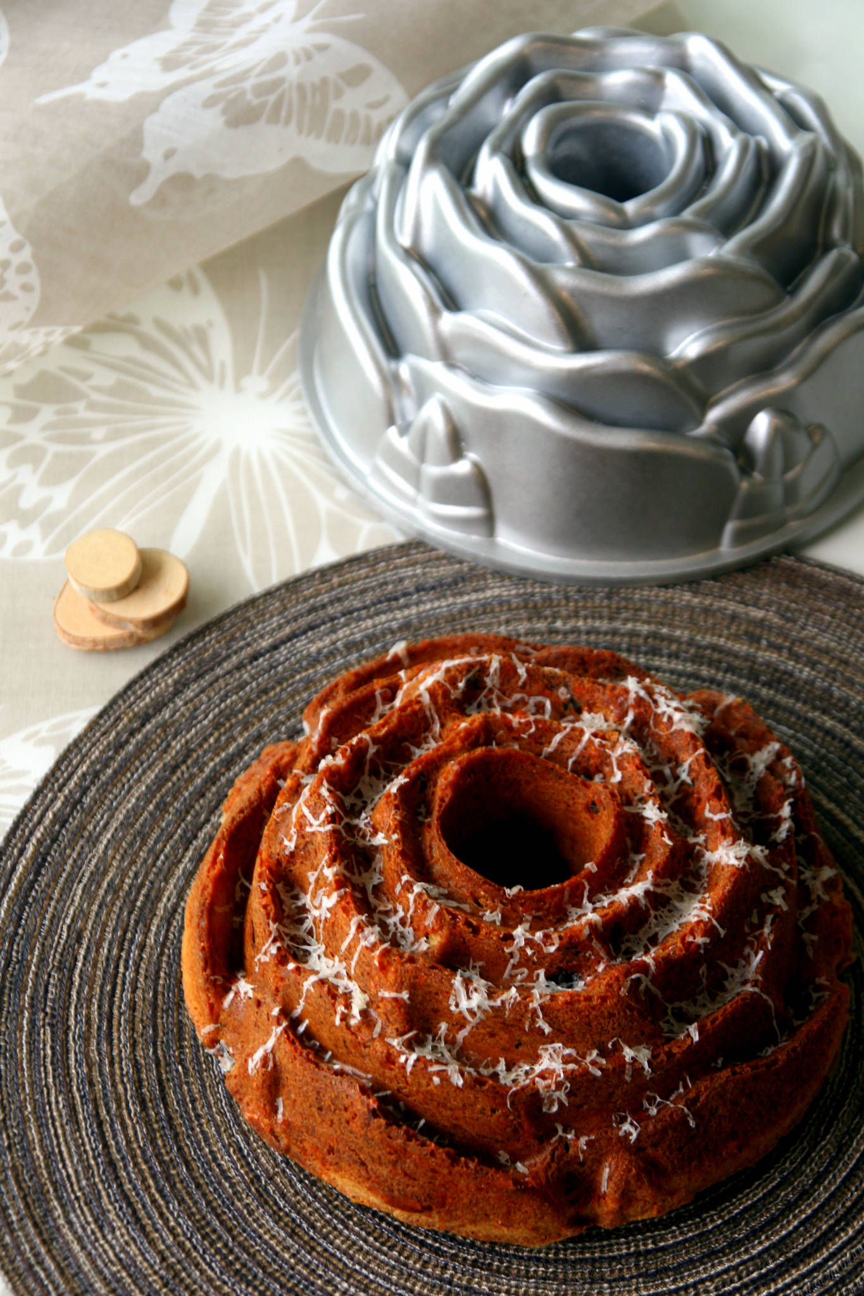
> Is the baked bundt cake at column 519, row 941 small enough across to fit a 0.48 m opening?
yep
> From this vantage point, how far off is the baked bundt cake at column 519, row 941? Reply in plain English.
Depth: 0.603 m.
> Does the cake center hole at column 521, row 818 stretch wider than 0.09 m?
nope
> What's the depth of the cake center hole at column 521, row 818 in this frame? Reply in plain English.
The cake center hole at column 521, row 818 sits about 0.674 m away.
